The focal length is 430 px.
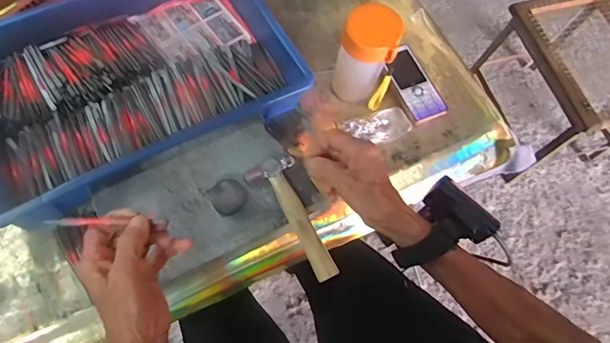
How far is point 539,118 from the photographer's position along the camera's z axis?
1.311m

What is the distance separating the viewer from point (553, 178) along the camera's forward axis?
4.062 ft

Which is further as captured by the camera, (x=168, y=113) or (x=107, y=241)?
(x=168, y=113)

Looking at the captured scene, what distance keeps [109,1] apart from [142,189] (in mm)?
316

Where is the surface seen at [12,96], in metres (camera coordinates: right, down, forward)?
(-0.388, -0.100, 0.533)

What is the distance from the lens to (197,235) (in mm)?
481

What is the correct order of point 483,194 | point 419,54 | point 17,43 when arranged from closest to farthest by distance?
point 17,43, point 419,54, point 483,194

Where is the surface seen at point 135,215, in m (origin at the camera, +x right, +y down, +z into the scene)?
(-0.145, 0.037, 0.353)

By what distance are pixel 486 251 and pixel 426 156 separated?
0.650m

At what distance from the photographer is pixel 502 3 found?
1.498 m

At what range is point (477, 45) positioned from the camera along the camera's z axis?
1416 millimetres

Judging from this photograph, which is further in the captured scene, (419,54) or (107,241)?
(419,54)

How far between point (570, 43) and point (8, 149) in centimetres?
153.4

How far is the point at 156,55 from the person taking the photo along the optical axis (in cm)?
61.7

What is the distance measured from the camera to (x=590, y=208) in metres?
1.213

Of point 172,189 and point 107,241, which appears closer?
point 107,241

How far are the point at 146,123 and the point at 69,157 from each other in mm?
106

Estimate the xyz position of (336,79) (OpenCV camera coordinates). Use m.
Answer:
(0.043, -0.132, 0.636)

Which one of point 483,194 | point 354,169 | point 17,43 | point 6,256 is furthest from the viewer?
point 483,194

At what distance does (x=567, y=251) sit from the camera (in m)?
1.158

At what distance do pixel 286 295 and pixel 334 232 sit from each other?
0.508m

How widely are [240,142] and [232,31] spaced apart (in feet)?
0.740

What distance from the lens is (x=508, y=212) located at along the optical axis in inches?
46.97
